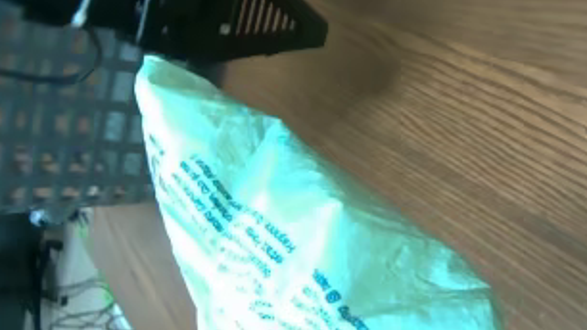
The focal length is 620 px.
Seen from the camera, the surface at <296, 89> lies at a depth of 522 mm.
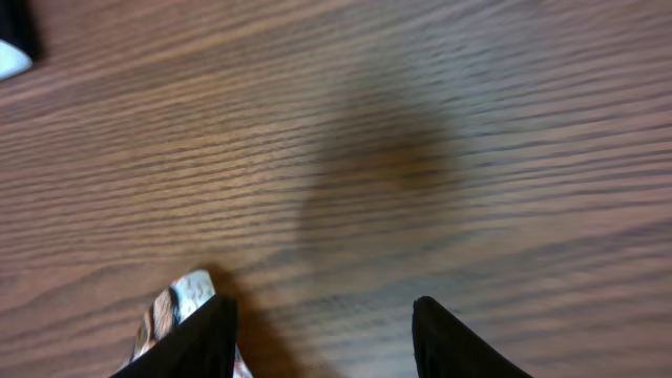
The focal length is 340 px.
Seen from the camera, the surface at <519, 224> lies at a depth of 131 mm.
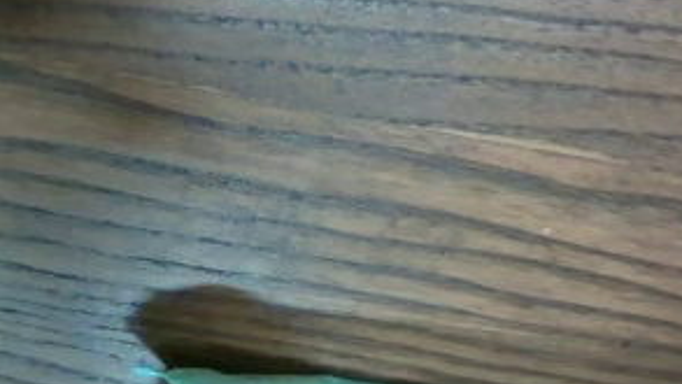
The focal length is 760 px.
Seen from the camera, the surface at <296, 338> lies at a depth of 142 mm.
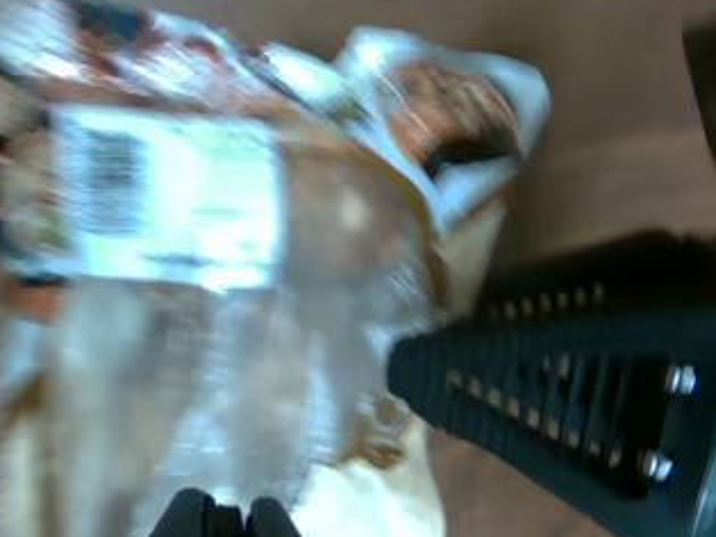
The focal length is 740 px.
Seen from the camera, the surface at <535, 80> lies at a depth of 266 mm.
